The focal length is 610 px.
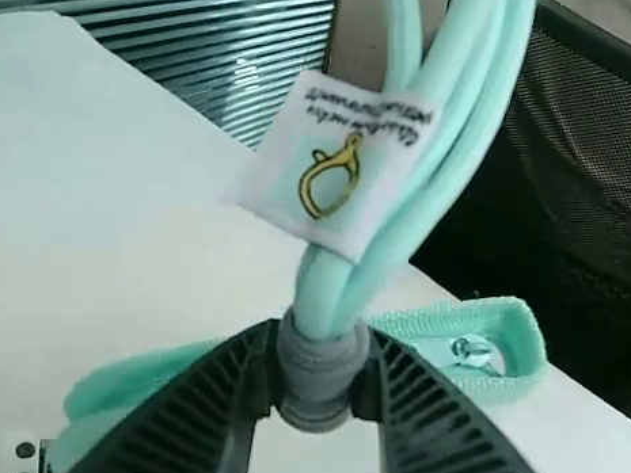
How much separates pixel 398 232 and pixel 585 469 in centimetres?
41.6

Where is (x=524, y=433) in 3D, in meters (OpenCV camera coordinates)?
(0.156, 0.147, 0.451)

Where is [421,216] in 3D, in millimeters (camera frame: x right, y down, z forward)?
(19, -4, 110)

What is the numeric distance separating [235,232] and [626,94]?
42.2 centimetres

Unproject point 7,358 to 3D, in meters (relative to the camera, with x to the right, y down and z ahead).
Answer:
(-0.192, 0.076, 0.389)

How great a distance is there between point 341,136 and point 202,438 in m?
0.06

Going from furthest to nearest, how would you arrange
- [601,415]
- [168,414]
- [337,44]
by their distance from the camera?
[337,44] → [601,415] → [168,414]

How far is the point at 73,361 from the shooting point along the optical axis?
39.9 cm

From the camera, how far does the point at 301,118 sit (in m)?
0.12

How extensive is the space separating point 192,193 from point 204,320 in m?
0.14

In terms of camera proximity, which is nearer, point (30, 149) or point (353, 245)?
point (353, 245)

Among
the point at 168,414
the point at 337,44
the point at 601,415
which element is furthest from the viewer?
the point at 337,44

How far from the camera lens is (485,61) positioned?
10.7cm

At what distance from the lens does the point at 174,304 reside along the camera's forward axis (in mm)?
451

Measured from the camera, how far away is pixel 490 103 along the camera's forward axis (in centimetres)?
11.0

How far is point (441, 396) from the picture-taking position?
0.350ft

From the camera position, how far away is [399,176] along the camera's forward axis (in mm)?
105

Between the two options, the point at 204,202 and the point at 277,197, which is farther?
the point at 204,202

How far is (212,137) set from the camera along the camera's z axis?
0.61 meters

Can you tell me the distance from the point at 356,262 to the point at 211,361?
3.4cm

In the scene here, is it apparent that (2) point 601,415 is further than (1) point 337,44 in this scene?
No

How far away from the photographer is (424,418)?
3.97 inches
